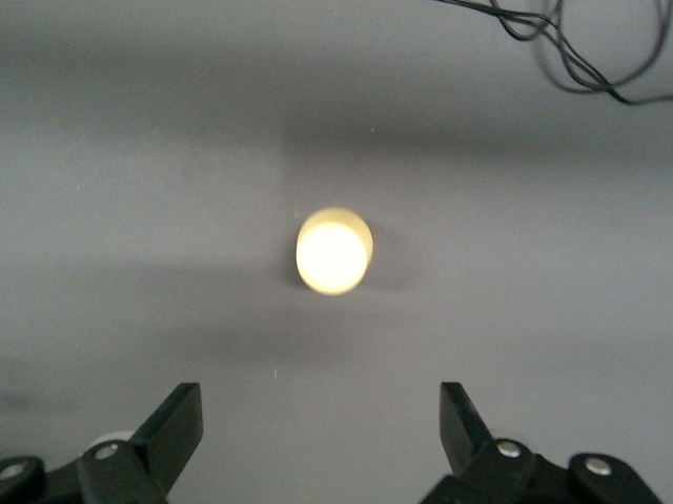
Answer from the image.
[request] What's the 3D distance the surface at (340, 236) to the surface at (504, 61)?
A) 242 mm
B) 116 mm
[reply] A) 242 mm
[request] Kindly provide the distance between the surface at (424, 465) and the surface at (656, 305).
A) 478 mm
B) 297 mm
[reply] B) 297 mm
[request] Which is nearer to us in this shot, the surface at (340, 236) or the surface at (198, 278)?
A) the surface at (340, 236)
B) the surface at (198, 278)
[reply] A) the surface at (340, 236)
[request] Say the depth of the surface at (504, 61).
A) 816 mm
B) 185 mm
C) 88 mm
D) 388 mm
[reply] D) 388 mm
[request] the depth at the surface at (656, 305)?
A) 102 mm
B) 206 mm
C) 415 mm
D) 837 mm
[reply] C) 415 mm
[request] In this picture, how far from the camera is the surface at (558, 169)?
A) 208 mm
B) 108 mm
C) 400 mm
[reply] C) 400 mm
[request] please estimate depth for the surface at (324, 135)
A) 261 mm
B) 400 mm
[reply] B) 400 mm
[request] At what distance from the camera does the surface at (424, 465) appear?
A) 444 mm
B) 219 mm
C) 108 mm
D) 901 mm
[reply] A) 444 mm
